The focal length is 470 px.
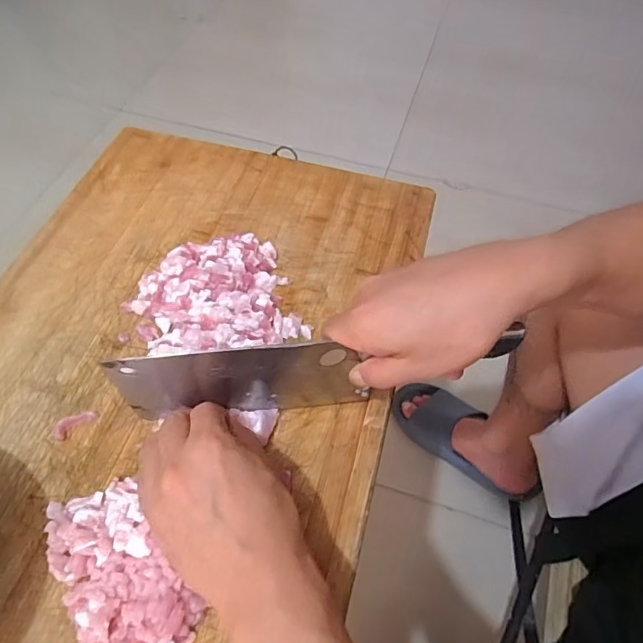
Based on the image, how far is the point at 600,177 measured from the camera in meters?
1.397

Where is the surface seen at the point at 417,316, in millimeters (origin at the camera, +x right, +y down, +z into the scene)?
(56, -3, 274)

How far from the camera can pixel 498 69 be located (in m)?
1.440

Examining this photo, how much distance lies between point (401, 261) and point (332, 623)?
0.329m

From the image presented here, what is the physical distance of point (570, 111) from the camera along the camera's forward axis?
1382mm

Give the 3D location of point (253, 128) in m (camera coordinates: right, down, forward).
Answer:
(-0.235, -0.670, 1.630)

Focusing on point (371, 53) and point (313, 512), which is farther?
point (371, 53)

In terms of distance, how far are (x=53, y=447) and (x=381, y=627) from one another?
0.563 m

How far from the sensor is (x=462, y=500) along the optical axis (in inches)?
31.06

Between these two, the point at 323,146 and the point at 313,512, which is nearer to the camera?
the point at 313,512

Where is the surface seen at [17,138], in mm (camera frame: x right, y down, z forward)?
(-859, -517, 1327)

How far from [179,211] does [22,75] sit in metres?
1.523

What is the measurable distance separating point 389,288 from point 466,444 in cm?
52.9

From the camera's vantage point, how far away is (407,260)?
482 mm

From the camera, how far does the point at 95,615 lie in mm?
297

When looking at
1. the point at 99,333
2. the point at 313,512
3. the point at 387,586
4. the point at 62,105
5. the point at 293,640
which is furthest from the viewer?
the point at 62,105

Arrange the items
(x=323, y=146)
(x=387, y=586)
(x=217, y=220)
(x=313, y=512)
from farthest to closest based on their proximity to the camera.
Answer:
(x=323, y=146) → (x=387, y=586) → (x=217, y=220) → (x=313, y=512)

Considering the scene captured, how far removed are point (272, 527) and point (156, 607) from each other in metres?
0.101

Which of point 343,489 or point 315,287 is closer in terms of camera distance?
point 343,489

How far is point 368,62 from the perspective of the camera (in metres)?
1.438

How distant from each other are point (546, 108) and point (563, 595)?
4.292 ft

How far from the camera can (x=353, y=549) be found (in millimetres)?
333

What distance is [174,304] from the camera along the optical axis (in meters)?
0.427
